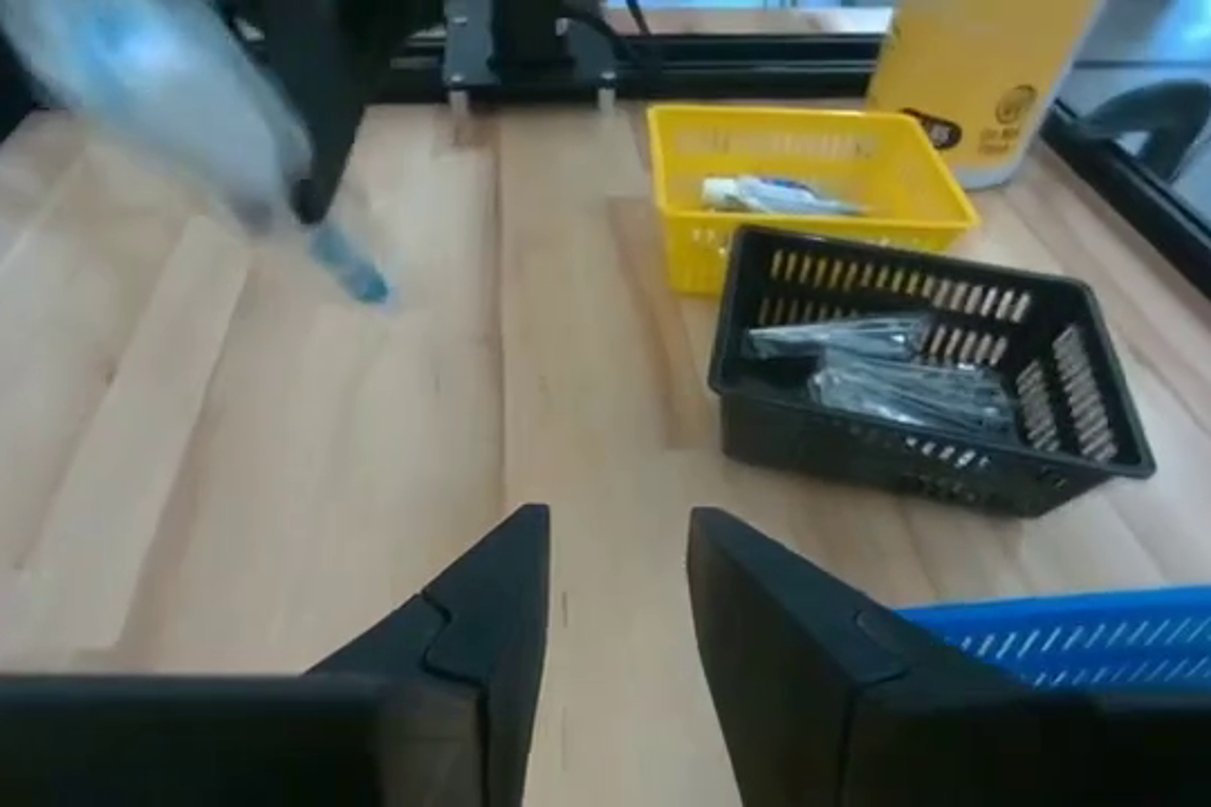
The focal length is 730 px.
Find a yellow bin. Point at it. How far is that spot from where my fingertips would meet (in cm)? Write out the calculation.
Where the fingertips would meet: at (633, 532), depth ~ 10.9 cm
Yellow bin: at (862, 155), depth ~ 42.5 cm
Forward = object depth - fingertip depth = 42.5 - 10.9 = 31.6 cm
Right of the fingertips ~ 16.6 cm
Down from the fingertips ~ -16.7 cm
Distance = sqrt(forward**2 + right**2 + down**2) = sqrt(31.6**2 + 16.6**2 + (-16.7)**2) = 39.4 cm
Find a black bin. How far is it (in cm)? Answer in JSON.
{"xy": [1014, 317], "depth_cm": 32.9}
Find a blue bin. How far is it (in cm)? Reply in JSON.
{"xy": [1124, 637], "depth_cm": 22.2}
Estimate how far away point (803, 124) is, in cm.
41.5
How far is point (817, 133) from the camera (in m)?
0.419
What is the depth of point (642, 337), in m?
0.365
